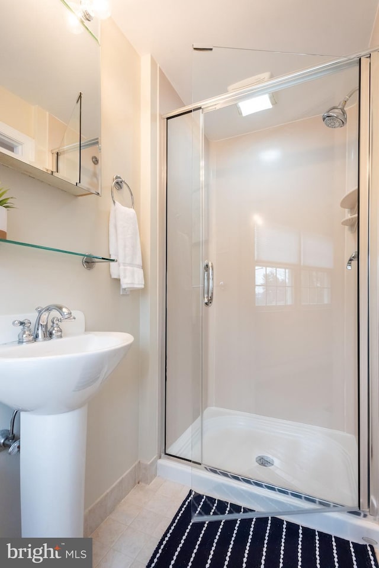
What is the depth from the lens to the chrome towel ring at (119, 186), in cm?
139.8
